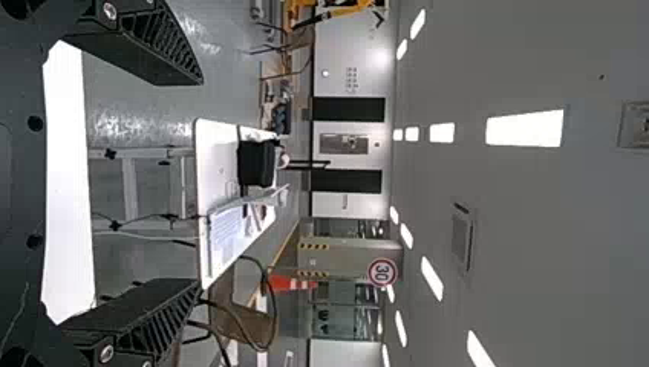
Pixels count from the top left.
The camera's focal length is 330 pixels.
**Question:** Where along the depth axis is the orange traffic cone near (285,283), counting from the camera (metres)? Roughly is fine.
**Answer:** Looks like 4.9 m.

**Question:** How much is the width of the round sign near (381,271) (metres)? Roughly is fine.
**Answer:** Around 0.4 m across.

**Question:** camera to the round sign near (381,271) distance pls
Give it in metres. Roughly is fine.
**Answer:** 5.2 m.

